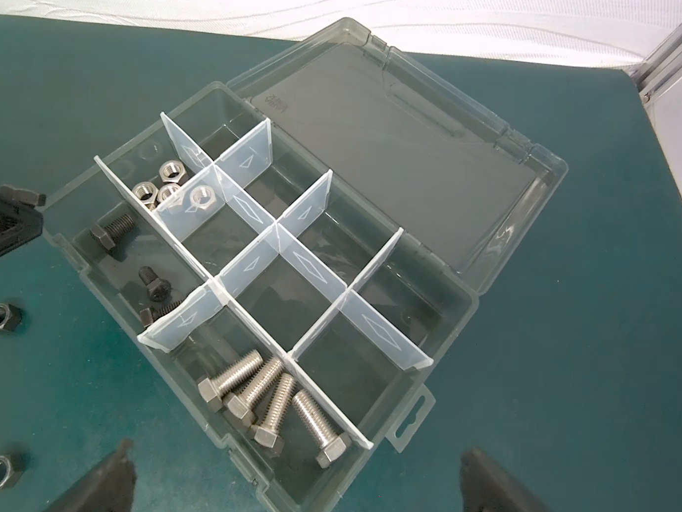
The grey nut near 5,315 lies ahead of the gripper tips, along the gripper axis, by eighteen centimetres.
Seen from the wrist camera, the grey nut near 5,315 is offset from the fingertips by twenty-four centimetres left.
